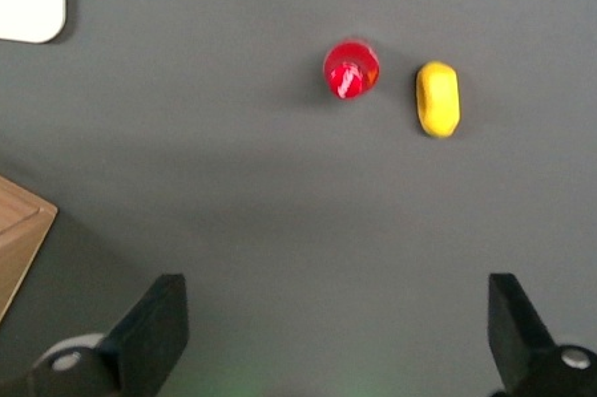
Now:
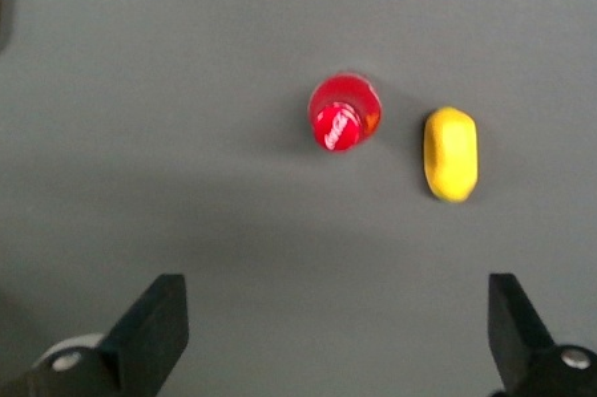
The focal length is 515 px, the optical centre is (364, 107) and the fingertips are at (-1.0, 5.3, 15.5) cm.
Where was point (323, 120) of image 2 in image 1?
[335, 76]
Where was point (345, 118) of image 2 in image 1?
[351, 74]
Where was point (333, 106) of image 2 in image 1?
[342, 66]
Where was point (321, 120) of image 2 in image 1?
[334, 76]
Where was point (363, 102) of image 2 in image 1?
[365, 62]
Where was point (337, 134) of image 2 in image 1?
[346, 86]
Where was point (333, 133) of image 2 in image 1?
[343, 85]
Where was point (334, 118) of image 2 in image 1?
[343, 75]
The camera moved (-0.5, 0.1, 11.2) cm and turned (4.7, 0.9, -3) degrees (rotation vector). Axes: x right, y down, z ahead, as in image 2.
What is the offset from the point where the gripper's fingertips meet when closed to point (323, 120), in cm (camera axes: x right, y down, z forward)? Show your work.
In image 1: (335, 76)
Lens distortion: small
Corrected for the turn = (335, 76) rotated by (-4.7, -0.9, 3) degrees = (327, 117)
Disparity in x = 327 - 323 = 4 px, too small to triangulate
Estimated depth ≈ 28.9 cm
Right of the camera = (x - centre x) × depth / focal length = (323 - 364) × 28.9 / 515 = -2.3 cm
Down from the camera = (y - centre y) × depth / focal length = (120 - 107) × 28.9 / 515 = 0.7 cm
From the fingertips = (right, down, depth) - fingertips = (-2.3, 0.7, 28.9) - (-1.0, 5.3, 15.5) = (-1.3, -4.6, 13.4) cm
Between the fingers? no
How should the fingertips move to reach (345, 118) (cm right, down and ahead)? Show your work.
In image 1: (351, 74)
Lens distortion: small
Corrected for the turn = (351, 74) rotated by (-4.7, -0.9, 3) degrees = (344, 115)
Disparity in y = 115 - 118 = -3 px, too small to triangulate
Estimated depth ≈ 29.1 cm
Right of the camera = (x - centre x) × depth / focal length = (345 - 364) × 29.1 / 515 = -1.1 cm
Down from the camera = (y - centre y) × depth / focal length = (118 - 107) × 29.1 / 515 = 0.6 cm
From the fingertips = (right, down, depth) - fingertips = (-1.1, 0.6, 29.1) - (-1.0, 5.3, 15.5) = (-0.1, -4.7, 13.6) cm
Between the fingers? no
